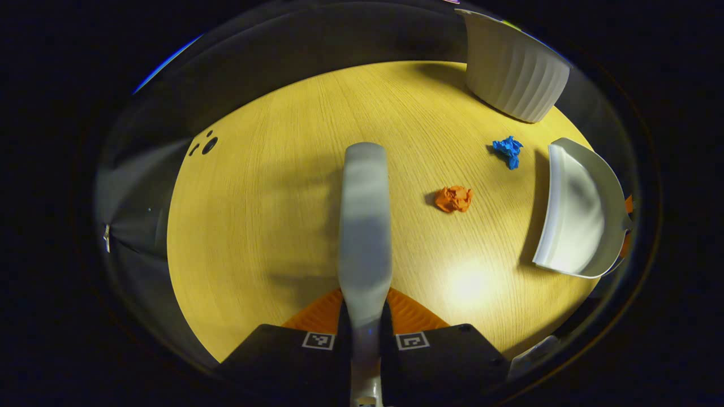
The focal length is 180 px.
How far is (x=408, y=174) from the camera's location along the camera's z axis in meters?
0.188

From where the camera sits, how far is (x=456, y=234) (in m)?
0.159

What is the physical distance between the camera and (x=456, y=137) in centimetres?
20.0

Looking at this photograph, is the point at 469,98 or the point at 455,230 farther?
the point at 469,98

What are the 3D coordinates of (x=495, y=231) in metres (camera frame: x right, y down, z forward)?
(0.142, 0.030, 0.152)

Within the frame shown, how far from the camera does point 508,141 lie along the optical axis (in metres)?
0.162

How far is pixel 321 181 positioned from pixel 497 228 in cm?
20.5

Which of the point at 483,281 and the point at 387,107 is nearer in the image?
the point at 483,281

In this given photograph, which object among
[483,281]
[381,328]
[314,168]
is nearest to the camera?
[381,328]

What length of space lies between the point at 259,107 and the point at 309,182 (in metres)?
0.279

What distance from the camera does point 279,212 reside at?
19.3 centimetres

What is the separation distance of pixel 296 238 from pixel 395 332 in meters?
0.141

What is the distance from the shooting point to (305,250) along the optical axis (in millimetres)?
173

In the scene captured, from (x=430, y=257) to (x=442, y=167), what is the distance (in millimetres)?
112

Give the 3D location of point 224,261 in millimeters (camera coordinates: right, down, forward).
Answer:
(-181, 82, 179)

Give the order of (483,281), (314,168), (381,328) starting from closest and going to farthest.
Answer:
1. (381,328)
2. (483,281)
3. (314,168)

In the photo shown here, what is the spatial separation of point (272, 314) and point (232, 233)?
0.417 feet

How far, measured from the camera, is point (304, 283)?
6.31 inches

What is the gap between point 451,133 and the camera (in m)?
0.203

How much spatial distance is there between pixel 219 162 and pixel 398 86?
366 mm

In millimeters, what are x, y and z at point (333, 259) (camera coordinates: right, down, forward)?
(-27, 58, 167)

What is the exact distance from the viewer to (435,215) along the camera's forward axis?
0.168 m

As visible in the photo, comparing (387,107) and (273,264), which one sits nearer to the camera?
(273,264)
